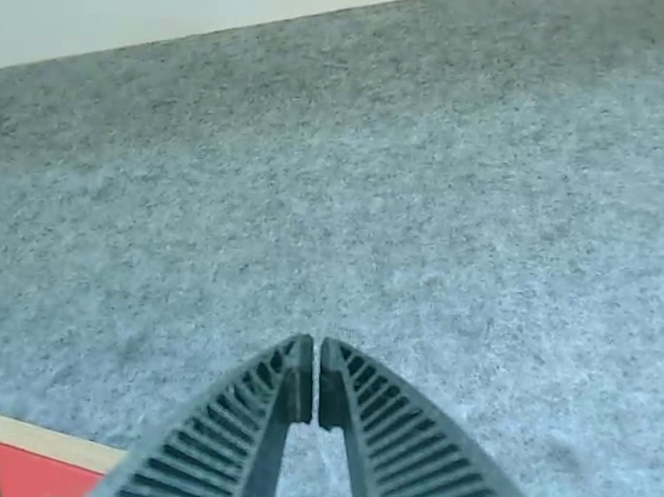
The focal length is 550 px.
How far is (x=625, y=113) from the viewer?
10.77 inches

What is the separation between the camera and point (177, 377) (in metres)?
0.233

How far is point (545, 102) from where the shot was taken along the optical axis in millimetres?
287

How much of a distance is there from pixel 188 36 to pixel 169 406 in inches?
10.24

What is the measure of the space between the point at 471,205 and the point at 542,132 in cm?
5.9

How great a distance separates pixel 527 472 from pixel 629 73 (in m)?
0.219

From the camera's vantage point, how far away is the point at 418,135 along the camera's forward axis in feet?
0.951

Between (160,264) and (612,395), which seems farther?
(160,264)

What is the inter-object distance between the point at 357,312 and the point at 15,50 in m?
0.318

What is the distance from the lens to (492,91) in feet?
0.981

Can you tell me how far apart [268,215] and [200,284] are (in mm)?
48

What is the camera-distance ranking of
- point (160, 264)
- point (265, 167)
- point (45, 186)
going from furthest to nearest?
1. point (45, 186)
2. point (265, 167)
3. point (160, 264)

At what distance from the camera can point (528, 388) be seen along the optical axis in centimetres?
20.5

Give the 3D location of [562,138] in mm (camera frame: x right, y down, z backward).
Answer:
(115, -55, -271)

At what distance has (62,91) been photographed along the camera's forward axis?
1.197 feet

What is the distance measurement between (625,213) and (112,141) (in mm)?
278

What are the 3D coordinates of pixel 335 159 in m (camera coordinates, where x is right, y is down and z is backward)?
(0.002, -0.047, -0.290)

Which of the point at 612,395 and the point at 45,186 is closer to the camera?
the point at 612,395

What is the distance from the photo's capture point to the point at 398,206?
265mm

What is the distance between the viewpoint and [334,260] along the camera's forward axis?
0.831 feet

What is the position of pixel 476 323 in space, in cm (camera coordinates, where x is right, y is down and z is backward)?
(5.9, 3.1, -22.3)

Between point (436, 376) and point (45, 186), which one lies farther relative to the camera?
point (45, 186)

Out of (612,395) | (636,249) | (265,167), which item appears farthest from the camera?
(265,167)
